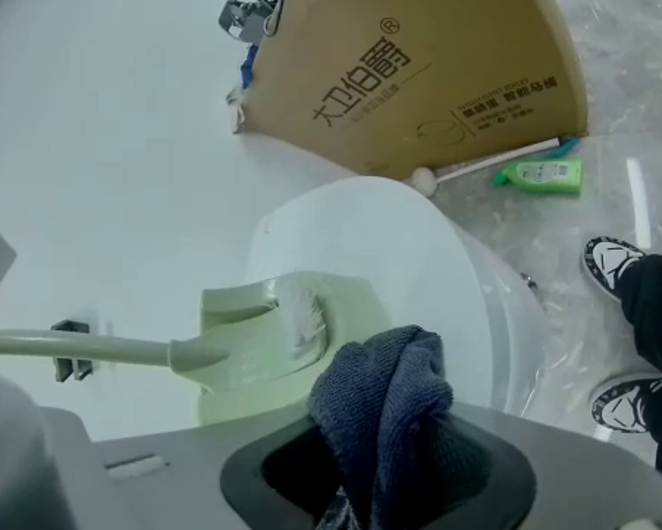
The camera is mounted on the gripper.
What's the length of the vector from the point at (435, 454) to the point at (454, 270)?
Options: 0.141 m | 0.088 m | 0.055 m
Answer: 0.088 m
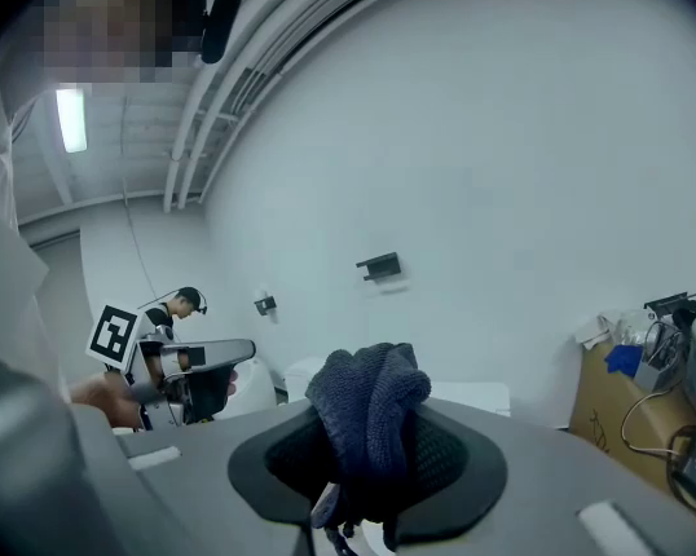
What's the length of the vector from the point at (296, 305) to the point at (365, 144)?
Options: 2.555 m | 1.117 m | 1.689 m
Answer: 1.117 m
